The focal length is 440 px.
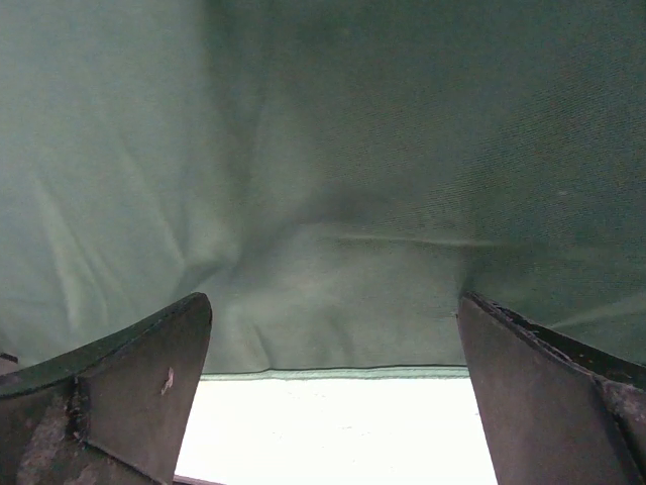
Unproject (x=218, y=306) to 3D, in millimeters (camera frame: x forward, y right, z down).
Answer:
(207, -49, 30)

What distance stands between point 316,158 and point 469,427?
0.137 metres

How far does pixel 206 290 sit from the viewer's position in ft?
0.667

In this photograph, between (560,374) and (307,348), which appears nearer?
(560,374)

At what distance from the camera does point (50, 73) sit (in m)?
0.164

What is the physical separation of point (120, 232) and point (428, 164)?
14.7cm

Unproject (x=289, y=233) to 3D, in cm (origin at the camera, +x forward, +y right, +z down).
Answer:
(16.4, -1.3, -0.3)

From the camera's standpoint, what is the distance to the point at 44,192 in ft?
0.682

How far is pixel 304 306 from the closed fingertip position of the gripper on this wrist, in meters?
0.038

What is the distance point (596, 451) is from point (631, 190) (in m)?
0.072

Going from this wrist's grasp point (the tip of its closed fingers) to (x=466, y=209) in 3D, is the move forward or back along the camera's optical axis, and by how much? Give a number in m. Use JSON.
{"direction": "back", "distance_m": 0.018}

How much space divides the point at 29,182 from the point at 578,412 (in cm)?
23.4

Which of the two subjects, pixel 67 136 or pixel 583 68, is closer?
pixel 583 68

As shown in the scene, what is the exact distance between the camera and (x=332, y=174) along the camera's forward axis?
0.466 feet

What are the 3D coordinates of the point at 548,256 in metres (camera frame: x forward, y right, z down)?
(0.129, 0.068, 0.004)

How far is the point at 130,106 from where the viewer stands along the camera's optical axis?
0.520ft

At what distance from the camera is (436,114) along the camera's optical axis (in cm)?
11.9

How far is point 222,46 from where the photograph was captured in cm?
13.2

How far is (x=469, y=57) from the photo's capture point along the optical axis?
0.107 meters

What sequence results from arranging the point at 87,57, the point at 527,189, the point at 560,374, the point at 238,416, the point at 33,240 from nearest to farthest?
the point at 560,374, the point at 527,189, the point at 87,57, the point at 33,240, the point at 238,416

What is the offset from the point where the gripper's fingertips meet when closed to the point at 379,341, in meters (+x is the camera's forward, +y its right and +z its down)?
(0.030, 0.019, 0.021)

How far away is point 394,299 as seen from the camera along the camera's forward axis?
0.163 metres

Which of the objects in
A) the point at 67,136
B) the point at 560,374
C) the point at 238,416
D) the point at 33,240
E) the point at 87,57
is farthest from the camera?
the point at 238,416

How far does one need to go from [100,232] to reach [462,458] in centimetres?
20.4

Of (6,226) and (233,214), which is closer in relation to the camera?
(233,214)

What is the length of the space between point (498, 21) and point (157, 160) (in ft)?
0.411

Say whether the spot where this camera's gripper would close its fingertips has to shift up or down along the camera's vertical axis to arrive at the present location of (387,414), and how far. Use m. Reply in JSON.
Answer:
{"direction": "down", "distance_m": 0.063}
